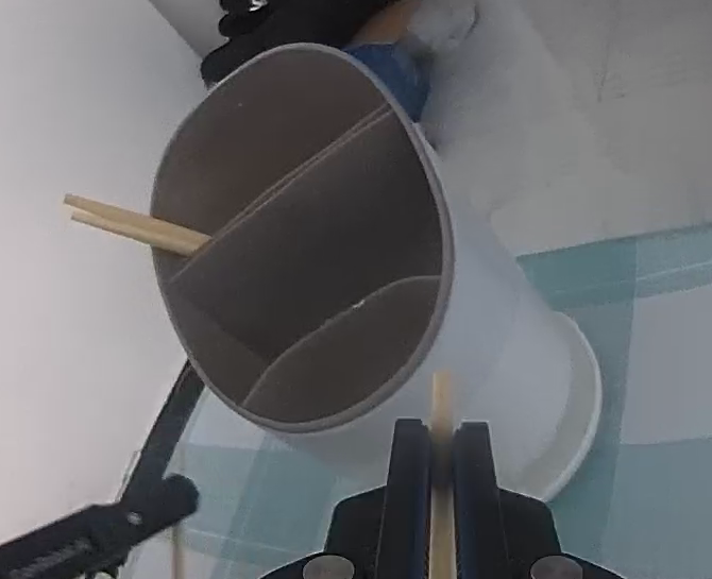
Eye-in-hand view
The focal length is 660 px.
Prompt: Any idea how far the spot at (373,164) is from the spot at (95,307)?
(A) 179.7 cm (B) 103.4 cm
Response: B

Prompt: So how much further back is the spot at (219,228) than the spot at (373,164), then?
(A) 3.4 cm (B) 6.9 cm (C) 14.1 cm
Response: A

Prompt: For this image, determine the depth of the spot at (95,307).
(A) 112.2 cm (B) 59.8 cm
Response: A

Prompt: Tell me if the spot at (492,6) is farther away than the spot at (137,56).
(A) Yes (B) No
Response: A

Prompt: What's the depth to the spot at (55,46)?
(A) 108.2 cm (B) 213.0 cm (C) 54.9 cm
Response: A

Prompt: Estimate depth: the spot at (423,208).
(A) 73.4 cm (B) 40.0 cm (C) 134.8 cm (D) 21.8 cm
Response: D

Prompt: Work out how far the spot at (219,228) is from the spot at (492,6).
(A) 75.2 cm (B) 35.0 cm (C) 16.3 cm (D) 161.3 cm
Response: D

